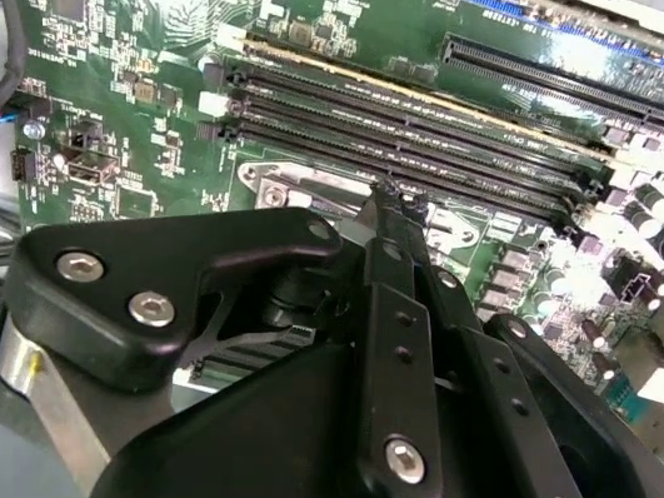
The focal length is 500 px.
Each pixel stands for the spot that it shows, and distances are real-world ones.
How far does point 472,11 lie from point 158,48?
11.2 cm

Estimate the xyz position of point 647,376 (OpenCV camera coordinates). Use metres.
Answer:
(0.134, 0.054, 0.204)

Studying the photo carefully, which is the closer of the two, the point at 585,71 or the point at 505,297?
the point at 585,71

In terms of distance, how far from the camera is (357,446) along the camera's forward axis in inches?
2.45

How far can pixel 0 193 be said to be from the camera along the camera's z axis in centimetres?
23.7

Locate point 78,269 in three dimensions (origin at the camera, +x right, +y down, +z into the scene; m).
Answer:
(-0.037, 0.003, 0.073)

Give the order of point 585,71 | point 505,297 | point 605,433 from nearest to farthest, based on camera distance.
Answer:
point 605,433 < point 585,71 < point 505,297

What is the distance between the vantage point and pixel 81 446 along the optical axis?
2.63 inches

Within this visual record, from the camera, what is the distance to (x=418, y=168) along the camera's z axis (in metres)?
0.20

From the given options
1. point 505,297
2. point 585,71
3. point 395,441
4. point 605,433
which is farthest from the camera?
point 505,297

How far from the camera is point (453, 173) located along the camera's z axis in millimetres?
194

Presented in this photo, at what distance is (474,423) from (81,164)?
0.18 m

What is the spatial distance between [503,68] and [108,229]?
0.451ft

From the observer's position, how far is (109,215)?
220 millimetres

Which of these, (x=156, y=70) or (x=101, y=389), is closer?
(x=101, y=389)

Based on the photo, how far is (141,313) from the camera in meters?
0.07

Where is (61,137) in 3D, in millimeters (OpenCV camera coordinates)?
(-109, -45, 203)

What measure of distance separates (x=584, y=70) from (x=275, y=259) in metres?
0.14

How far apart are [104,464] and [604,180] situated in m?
0.18

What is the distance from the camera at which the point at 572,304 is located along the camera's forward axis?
0.724 ft

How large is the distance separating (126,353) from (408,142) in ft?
0.47

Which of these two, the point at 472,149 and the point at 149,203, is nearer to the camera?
the point at 472,149

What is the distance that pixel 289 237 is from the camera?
0.346 feet
